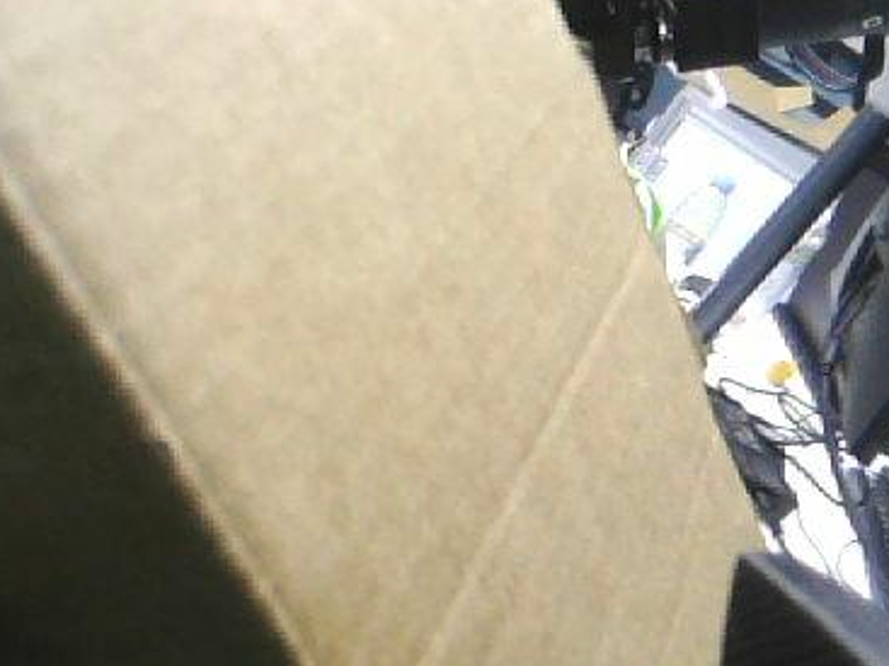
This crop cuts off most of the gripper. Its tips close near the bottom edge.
Does the box seen at (95, 231) lie closer than 21 millimeters to the tips of the claw? Reply YES or NO. Answer: NO
